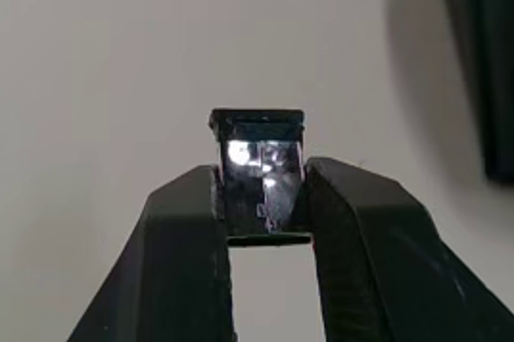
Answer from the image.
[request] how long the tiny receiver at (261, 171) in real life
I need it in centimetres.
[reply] 1.8 cm
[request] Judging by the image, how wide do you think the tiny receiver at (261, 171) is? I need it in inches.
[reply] 0.4 in
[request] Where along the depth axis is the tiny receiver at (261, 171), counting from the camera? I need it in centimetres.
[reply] 10.1 cm
